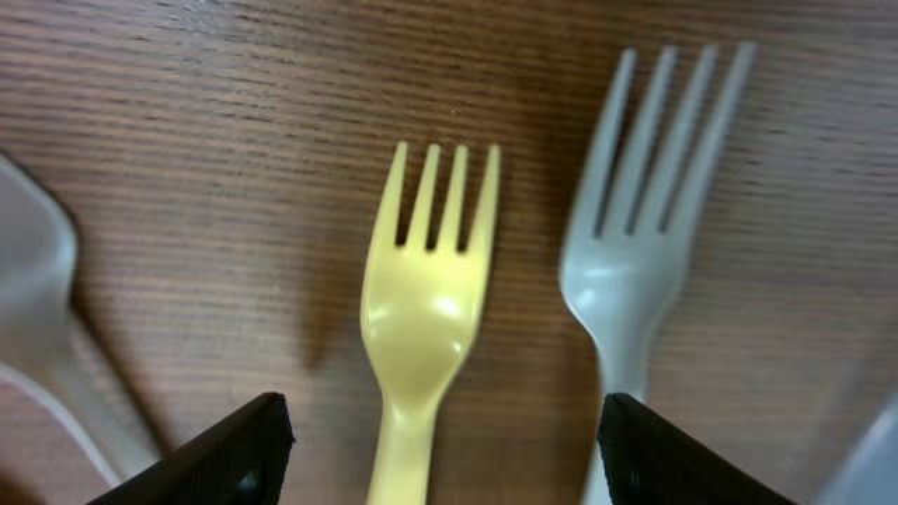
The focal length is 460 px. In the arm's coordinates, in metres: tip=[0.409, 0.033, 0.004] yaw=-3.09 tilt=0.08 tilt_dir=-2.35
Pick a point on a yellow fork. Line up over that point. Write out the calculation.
Yellow fork: at (427, 309)
Spot straight below the gripper: (444, 394)
Gap right in the picture: about -0.003 m
Gap up in the picture: about 0.020 m
Picture right, in the arm's axes = (cos(yaw), sin(yaw)) = (cos(-3.09), sin(-3.09)) = (-0.999, -0.052)
Picture up, in the arm's axes = (-sin(yaw), cos(yaw)) = (0.052, -0.999)
Move = gap right * picture right + gap up * picture up = -0.003 * (-0.999, -0.052) + 0.020 * (0.052, -0.999) = (0.004, -0.020) m
New position = tip + move = (0.409, 0.033) + (0.004, -0.020) = (0.413, 0.013) m
Length of the move = sqrt(0.004^2 + (-0.020)^2) = 0.02040 m
Lined up already (within 0.02 m)? 0.02040 >= 0.02, so no
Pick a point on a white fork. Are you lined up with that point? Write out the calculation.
White fork: at (660, 211)
Spot straight below the gripper: (444, 394)
Gap right in the picture: about 0.046 m
Gap up in the picture: about 0.040 m
Picture right, in the arm's axes = (cos(yaw), sin(yaw)) = (cos(-3.09), sin(-3.09)) = (-0.999, -0.052)
Picture up, in the arm's axes = (-sin(yaw), cos(yaw)) = (0.052, -0.999)
Move = gap right * picture right + gap up * picture up = 0.046 * (-0.999, -0.052) + 0.040 * (0.052, -0.999) = (-0.044, -0.042) m
New position = tip + move = (0.409, 0.033) + (-0.044, -0.042) = (0.365, -0.009) m
Length of the move = sqrt((-0.044)^2 + (-0.042)^2) = 0.061 m
Lined up (within 0.02 m)? 0.061 >= 0.02, so no
